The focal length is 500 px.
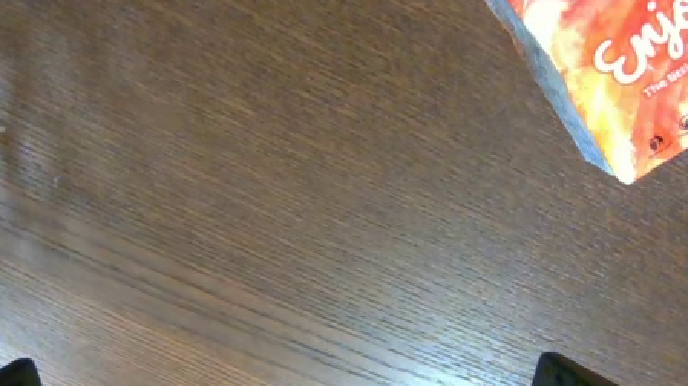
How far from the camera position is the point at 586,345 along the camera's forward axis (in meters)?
0.192

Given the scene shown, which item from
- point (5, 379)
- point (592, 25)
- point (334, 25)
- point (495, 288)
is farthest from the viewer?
point (495, 288)

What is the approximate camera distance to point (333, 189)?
0.177 meters

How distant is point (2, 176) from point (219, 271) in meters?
0.093

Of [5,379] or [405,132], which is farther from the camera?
[405,132]

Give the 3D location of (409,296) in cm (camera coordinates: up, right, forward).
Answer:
(-3.9, 2.4, 18.9)

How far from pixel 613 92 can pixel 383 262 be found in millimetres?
90

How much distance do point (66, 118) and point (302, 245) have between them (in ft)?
0.322

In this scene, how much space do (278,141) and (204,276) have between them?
6.2cm

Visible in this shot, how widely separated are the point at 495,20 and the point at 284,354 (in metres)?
0.144

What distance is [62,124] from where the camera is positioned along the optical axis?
0.567ft

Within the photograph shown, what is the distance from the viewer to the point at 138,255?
0.618 feet

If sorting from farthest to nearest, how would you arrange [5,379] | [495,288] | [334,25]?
[495,288] → [334,25] → [5,379]

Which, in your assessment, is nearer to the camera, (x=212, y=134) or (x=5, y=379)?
(x=5, y=379)

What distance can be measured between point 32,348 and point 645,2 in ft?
0.825

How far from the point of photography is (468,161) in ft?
0.563

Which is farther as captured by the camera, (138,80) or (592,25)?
(138,80)

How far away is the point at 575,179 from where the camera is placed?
172mm

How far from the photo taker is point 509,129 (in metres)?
0.168

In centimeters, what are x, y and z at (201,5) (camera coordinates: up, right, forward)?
(6.1, -4.6, 15.8)

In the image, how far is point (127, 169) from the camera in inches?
6.98

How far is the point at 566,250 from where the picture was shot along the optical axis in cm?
18.1

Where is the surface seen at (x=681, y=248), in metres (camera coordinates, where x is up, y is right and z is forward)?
(-0.019, 0.113, 0.179)
